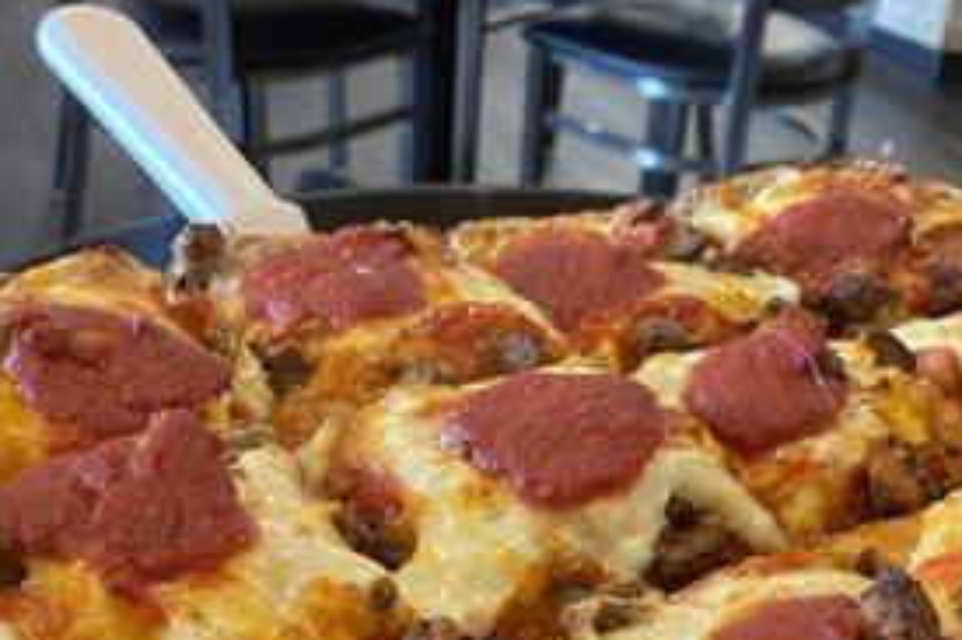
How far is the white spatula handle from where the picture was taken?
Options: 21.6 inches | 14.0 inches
21.6 inches
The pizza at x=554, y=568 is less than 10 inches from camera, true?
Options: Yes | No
No
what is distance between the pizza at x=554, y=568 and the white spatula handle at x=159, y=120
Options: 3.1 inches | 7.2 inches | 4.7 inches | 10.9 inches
7.2 inches
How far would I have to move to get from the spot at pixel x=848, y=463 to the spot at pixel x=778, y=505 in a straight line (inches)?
0.8 inches
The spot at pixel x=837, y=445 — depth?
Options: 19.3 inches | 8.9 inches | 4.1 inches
19.3 inches
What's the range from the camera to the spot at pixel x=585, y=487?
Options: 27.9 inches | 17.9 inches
17.9 inches
